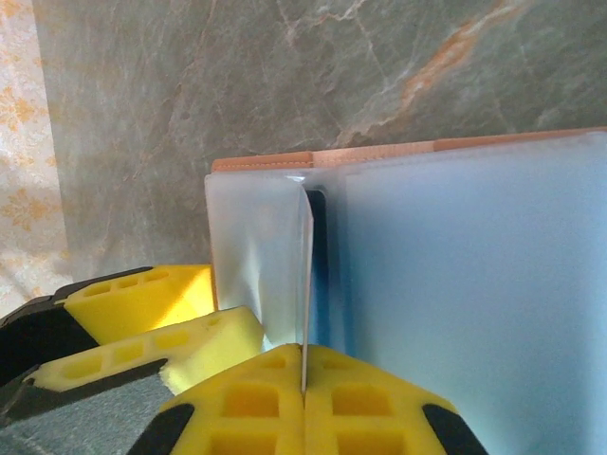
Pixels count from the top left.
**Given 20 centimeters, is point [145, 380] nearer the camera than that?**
Yep.

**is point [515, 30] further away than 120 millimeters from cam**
Nope.

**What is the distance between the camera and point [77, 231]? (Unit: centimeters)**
That's 42.4 centimeters.

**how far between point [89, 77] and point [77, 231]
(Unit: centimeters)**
~19.7 centimeters

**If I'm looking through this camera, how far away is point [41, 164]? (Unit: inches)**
Roughly 21.1 inches.

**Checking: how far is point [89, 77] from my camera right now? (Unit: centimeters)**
Roughly 30.4 centimeters from the viewpoint.

